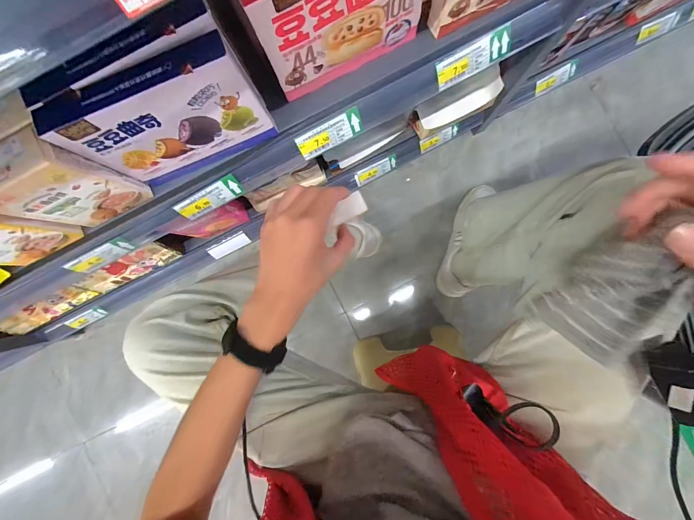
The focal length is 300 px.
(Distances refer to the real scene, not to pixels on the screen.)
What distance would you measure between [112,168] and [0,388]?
109.3cm

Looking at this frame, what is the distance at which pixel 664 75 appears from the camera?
75.0 centimetres

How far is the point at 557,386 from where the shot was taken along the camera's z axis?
32.4cm

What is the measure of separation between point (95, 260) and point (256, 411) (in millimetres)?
325

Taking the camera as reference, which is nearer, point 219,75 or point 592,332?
point 592,332

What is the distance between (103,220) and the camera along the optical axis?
16.17 inches

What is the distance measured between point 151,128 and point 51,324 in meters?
0.734

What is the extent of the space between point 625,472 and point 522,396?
28.32 inches

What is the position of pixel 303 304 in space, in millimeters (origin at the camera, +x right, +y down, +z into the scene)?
(-45, 46, 313)

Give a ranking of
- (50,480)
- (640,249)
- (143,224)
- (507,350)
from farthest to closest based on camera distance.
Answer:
1. (50,480)
2. (143,224)
3. (507,350)
4. (640,249)

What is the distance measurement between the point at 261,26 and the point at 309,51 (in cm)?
6.9

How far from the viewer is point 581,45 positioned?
0.627m

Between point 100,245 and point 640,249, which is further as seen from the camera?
point 100,245

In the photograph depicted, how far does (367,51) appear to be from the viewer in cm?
37.8

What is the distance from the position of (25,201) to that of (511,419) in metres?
0.584

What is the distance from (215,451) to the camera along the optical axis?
299mm

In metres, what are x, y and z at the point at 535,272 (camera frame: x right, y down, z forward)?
(0.228, 0.015, 0.365)

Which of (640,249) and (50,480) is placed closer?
(640,249)

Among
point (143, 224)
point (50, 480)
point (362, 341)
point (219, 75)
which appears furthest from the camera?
point (50, 480)

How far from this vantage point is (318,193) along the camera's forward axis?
11.95 inches

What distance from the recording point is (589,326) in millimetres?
214

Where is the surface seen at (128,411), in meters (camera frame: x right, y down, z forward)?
(-0.652, 0.453, 0.899)

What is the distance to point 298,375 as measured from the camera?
17.68 inches
